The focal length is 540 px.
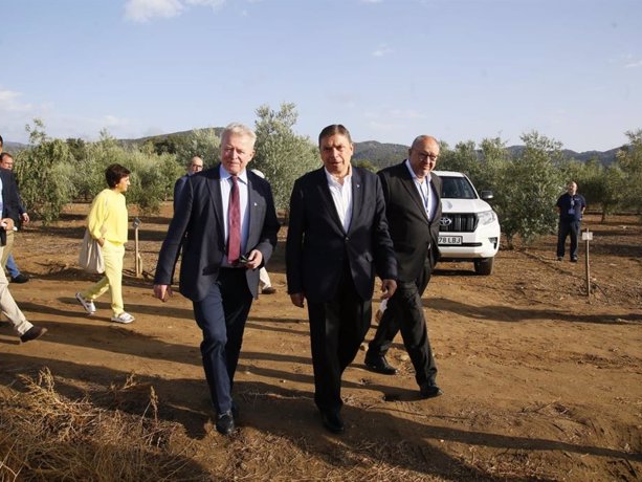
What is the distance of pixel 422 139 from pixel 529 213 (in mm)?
11510

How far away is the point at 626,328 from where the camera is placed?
7149mm

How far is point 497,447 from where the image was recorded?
3.58 metres

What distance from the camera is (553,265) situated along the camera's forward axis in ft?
40.9

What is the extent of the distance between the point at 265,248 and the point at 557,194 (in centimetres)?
1315

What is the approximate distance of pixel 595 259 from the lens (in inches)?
536

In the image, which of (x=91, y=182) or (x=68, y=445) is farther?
(x=91, y=182)

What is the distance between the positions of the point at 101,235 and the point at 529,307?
20.4ft

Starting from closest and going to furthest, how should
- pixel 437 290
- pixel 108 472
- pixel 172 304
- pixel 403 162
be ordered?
1. pixel 108 472
2. pixel 403 162
3. pixel 172 304
4. pixel 437 290

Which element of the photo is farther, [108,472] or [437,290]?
[437,290]

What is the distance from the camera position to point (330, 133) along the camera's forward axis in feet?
11.8

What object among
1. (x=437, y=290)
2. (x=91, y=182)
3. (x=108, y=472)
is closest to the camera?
(x=108, y=472)

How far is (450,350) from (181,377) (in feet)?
9.43

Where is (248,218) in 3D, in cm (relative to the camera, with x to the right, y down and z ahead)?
(-49, -15, 366)

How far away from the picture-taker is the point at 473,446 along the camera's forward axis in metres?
3.59

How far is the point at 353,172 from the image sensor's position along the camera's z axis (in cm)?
381

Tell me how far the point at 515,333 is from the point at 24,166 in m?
16.4

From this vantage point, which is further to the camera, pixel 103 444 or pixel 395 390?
pixel 395 390

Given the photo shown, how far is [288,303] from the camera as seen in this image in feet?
25.7

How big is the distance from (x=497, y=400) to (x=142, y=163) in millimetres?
21768

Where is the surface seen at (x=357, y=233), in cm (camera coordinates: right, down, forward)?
(25, -5, 372)

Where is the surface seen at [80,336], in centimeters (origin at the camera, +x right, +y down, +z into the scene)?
(-261, 104, 583)

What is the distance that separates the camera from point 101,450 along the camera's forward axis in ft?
11.0
